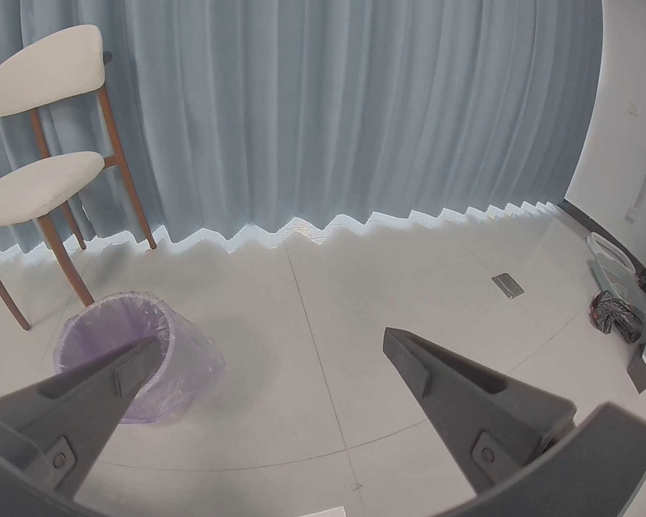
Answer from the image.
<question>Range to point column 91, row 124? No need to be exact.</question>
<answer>Roughly 20 in.</answer>
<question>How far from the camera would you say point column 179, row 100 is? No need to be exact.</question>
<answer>Roughly 22 in.</answer>
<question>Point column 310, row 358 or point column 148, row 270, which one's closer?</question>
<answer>Point column 310, row 358.</answer>
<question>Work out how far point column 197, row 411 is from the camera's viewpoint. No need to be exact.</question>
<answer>Roughly 18 in.</answer>
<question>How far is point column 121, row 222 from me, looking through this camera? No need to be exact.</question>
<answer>Roughly 30 in.</answer>
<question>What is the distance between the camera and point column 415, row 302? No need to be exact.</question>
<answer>Roughly 31 in.</answer>
